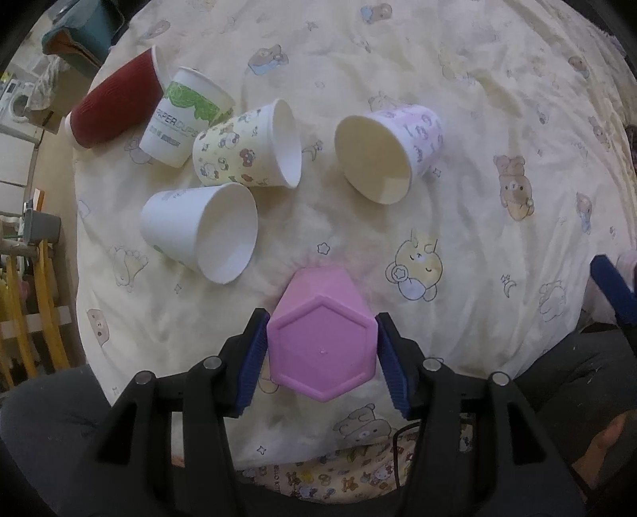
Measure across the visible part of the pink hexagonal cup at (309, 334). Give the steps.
Actual span ≈ 4.7 cm
Edge pixels: (266, 334), (377, 334)
Span in the image = 377 − 266 = 111 px
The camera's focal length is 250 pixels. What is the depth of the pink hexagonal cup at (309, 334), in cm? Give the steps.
Depth = focal length × actual span / span in the image = 250 × 4.7 / 111 = 10.6 cm
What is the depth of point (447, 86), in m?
0.191
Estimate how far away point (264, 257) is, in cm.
19.0
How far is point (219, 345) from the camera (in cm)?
16.9
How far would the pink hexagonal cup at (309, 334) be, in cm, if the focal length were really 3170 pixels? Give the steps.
Depth = focal length × actual span / span in the image = 3170 × 4.7 / 111 = 134.2 cm
